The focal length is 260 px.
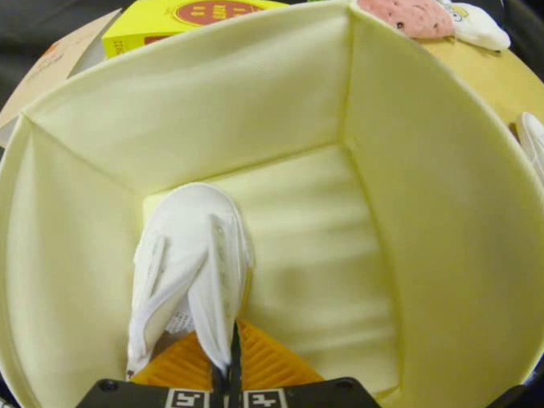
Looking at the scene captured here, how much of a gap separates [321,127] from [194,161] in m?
0.097

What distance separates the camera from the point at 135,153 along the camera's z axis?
0.474 ft

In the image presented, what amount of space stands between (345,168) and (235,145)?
97 millimetres

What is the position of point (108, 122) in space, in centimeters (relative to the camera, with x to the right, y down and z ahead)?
(-8.5, -5.1, 11.1)

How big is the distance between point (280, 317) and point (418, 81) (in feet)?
0.635

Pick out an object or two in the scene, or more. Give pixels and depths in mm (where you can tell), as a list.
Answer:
- yellow table [507, 85]
- cream fabric storage box [208, 97]: 121 mm
- tan card [51, 73]: 182 mm
- white shoe [190, 265]
- yellow carton [186, 21]: 208 mm

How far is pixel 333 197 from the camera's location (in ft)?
0.689

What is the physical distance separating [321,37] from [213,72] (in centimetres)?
5.8

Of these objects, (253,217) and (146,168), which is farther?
(253,217)

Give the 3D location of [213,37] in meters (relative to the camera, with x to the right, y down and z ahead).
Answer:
(-0.021, -0.081, 0.085)

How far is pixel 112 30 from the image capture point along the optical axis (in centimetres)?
18.2

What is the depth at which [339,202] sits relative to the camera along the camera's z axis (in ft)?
0.684

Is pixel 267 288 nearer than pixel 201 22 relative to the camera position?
Yes

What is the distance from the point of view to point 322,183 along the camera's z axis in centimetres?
21.3

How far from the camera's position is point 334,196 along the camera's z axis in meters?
0.210

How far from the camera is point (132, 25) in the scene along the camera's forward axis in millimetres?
190

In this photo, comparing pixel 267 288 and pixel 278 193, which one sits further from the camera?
pixel 278 193

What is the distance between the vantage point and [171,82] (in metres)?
0.103
